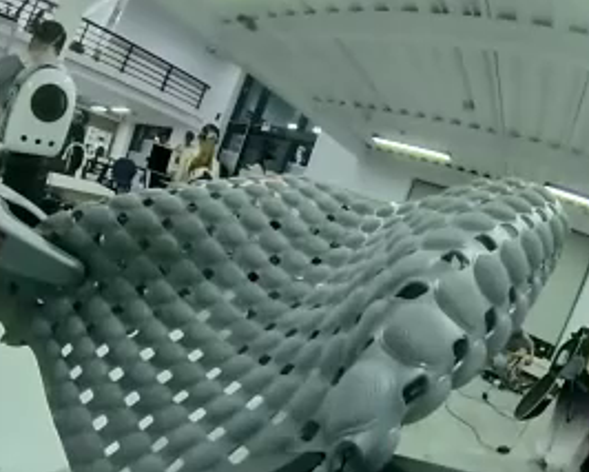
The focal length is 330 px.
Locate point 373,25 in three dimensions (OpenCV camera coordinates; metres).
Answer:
(0.553, -1.642, 2.363)

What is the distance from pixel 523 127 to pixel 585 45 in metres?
1.624

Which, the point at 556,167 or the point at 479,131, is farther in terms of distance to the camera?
the point at 479,131

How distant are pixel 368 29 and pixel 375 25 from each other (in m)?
0.061

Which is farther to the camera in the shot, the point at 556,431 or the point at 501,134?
the point at 501,134

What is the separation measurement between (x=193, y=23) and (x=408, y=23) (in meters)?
2.392

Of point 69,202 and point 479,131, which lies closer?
point 69,202

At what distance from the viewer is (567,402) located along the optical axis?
1.644 meters

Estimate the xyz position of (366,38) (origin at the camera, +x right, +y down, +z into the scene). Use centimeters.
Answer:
(52.4, -158.4, 247.0)

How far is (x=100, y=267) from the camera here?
10.54 inches

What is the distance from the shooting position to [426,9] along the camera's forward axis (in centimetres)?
208.4

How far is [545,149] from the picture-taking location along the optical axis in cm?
297.9

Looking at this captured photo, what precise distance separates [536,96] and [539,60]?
497 millimetres

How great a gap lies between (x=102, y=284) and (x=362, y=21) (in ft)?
9.360

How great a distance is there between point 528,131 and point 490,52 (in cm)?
126.4

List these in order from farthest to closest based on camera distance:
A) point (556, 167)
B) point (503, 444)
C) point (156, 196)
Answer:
1. point (556, 167)
2. point (503, 444)
3. point (156, 196)

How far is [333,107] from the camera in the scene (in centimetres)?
458.5

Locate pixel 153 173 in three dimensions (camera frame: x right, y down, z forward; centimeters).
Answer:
(-245.3, -110.8, 576.6)

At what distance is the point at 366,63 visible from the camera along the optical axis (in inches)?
125.99

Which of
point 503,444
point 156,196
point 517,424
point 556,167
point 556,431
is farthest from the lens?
point 556,167

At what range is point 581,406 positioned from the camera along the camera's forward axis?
1.570m

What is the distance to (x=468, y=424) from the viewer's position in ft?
7.304

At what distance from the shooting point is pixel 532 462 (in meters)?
1.763
